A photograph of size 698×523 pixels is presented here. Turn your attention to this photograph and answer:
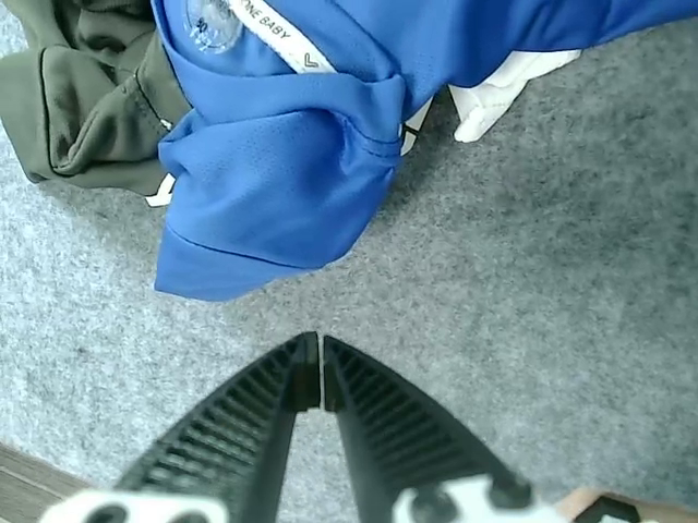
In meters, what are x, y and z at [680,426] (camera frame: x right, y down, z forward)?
(0.133, 0.065, 0.196)

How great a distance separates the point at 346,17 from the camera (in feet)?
0.526

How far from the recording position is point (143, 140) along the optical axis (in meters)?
0.213

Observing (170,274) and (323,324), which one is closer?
(170,274)

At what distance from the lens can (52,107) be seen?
21.7cm

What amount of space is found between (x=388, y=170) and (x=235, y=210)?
0.173 ft

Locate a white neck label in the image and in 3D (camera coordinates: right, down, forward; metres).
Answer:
[278, 39], at (-0.022, -0.072, 0.160)

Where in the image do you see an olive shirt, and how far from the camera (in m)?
[75, 110], 0.221 m

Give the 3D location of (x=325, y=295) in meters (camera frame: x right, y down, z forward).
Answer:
(-0.010, 0.016, 0.240)

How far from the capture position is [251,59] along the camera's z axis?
0.531 ft

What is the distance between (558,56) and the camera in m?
0.191

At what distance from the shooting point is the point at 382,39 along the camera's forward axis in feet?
0.526

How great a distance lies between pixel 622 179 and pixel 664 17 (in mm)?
61

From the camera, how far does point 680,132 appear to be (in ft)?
0.626

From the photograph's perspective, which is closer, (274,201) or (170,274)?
(274,201)

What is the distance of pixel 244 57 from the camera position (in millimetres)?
163

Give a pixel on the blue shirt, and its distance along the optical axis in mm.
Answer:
(293, 165), 153 mm

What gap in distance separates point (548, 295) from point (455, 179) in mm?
64

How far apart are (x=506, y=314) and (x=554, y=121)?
8.3cm

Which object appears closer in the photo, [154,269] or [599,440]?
[599,440]

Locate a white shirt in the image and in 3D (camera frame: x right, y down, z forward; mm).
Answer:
[501, 92], at (61, -68, 195)
